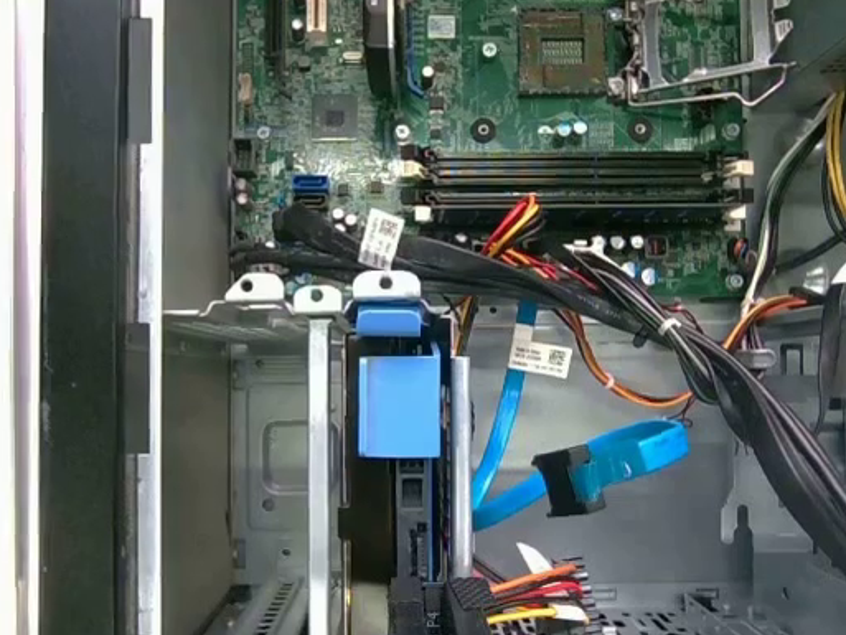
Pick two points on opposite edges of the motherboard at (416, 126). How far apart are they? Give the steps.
Physical span ≈ 24.3 cm
Opposite edges: (235, 126), (742, 126)
Span in pixels = 742 - 235 = 507 px
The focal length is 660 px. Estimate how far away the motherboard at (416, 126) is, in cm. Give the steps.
Depth = focal length × physical span / span in pixels = 660 × 24.3 / 507 = 31.6 cm
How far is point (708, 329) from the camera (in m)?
0.32
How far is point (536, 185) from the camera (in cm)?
30.5
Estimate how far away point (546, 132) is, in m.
0.31
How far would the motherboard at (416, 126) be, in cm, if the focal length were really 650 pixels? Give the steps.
Depth = focal length × physical span / span in pixels = 650 × 24.3 / 507 = 31.2 cm
